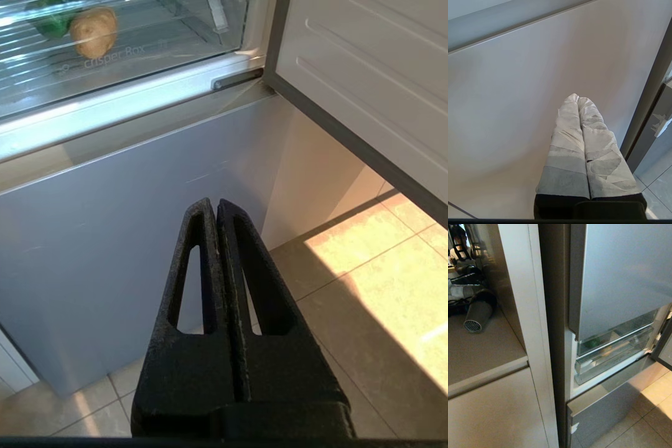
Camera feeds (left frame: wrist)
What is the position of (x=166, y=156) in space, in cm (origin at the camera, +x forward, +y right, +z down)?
(62.6, -9.2, -10.6)

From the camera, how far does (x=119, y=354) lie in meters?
1.018

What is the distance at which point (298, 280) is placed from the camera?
1.318 metres

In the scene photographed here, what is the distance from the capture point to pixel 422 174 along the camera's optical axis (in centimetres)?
48.5

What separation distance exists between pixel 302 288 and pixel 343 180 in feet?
1.186

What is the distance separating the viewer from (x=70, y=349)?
2.836 ft

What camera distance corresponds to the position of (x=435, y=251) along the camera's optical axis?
1439 mm

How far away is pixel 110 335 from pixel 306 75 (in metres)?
0.700

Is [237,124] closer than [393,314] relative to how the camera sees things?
Yes

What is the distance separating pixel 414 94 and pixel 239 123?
0.290m

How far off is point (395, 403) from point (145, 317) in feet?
2.350

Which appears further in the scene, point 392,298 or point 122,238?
point 392,298

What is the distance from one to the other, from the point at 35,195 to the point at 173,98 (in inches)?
10.41

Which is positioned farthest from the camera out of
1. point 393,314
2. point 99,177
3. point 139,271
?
point 393,314

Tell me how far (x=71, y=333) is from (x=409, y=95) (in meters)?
0.739

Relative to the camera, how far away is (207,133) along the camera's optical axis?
0.647 meters

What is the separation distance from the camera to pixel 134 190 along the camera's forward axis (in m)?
0.637

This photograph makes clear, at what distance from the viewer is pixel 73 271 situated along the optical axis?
0.685 meters

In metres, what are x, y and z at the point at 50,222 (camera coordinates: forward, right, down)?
(0.577, -0.262, -0.002)

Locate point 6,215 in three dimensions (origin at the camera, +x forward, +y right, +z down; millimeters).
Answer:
(523, -300, -12)

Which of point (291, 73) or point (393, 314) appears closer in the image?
point (291, 73)

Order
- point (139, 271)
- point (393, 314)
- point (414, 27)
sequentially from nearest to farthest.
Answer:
point (414, 27) < point (139, 271) < point (393, 314)

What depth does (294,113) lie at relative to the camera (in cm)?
74.5
